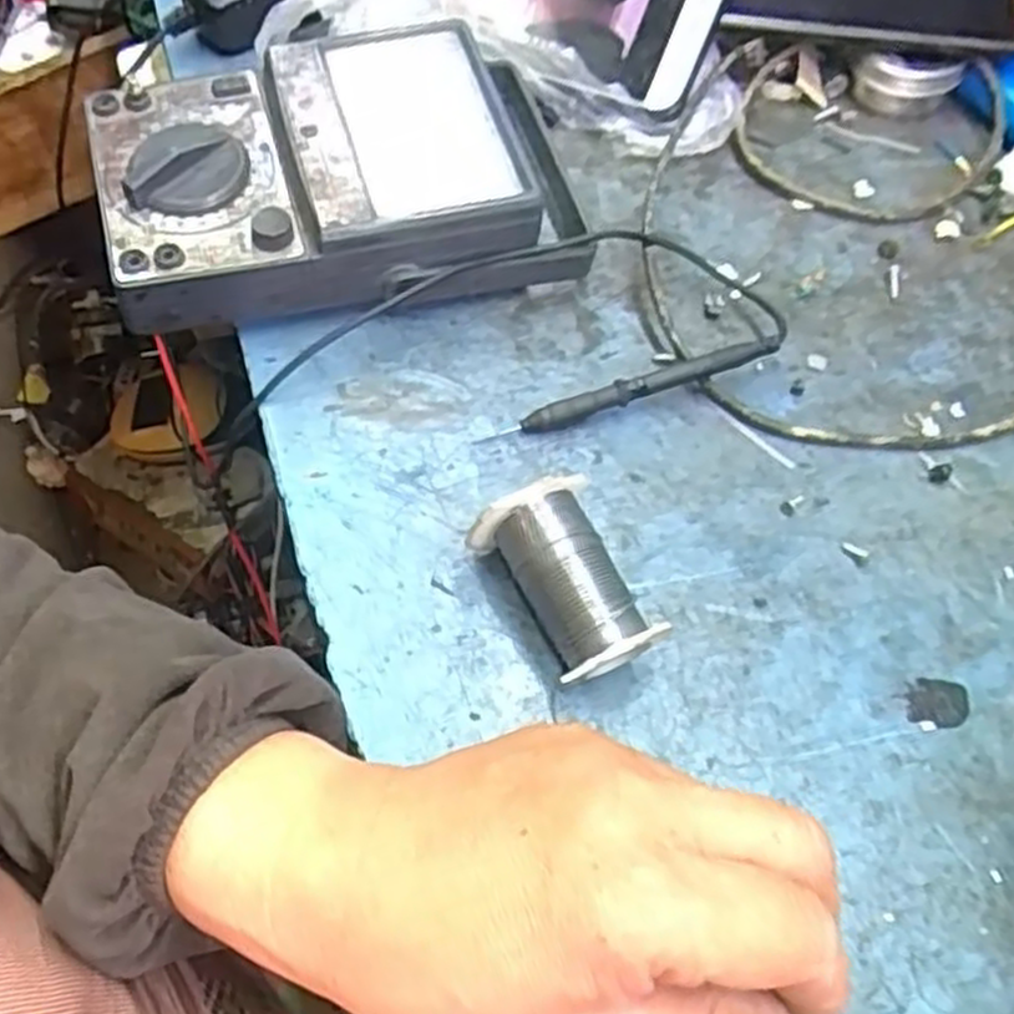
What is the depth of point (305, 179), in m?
0.368
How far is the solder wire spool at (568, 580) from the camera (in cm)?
31.5
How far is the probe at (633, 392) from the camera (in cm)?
36.4
